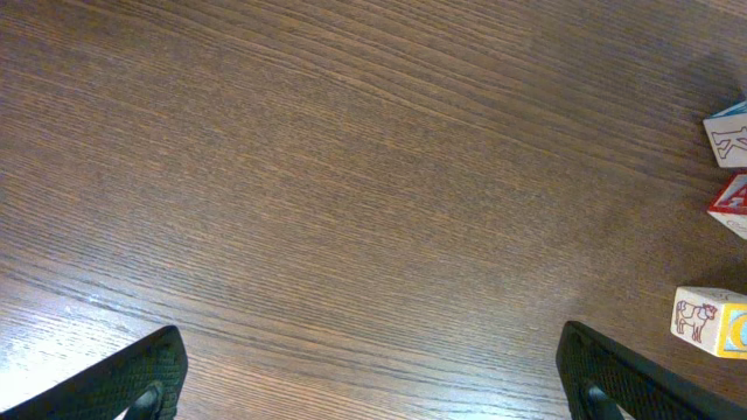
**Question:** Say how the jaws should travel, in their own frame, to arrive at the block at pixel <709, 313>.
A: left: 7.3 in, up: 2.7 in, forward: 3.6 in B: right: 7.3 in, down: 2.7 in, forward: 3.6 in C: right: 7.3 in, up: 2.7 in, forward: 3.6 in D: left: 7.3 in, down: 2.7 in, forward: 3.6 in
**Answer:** B

